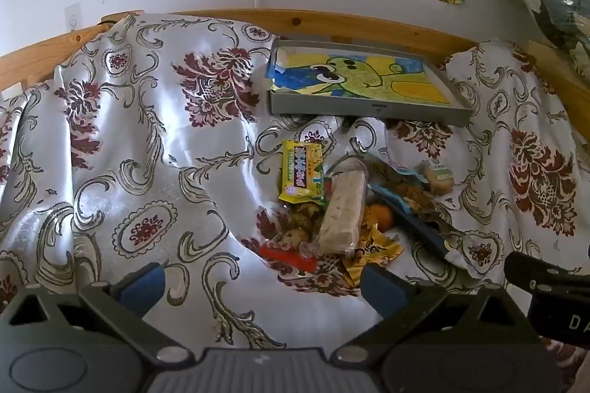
[request] Seen through the back of a slide of this image, which side holds the floral satin cloth seen at 147,153, left or right?
[reply] right
[request] Would shoving the floral satin cloth seen at 147,153 rightward bring it closer to the middle of the picture?
[reply] yes
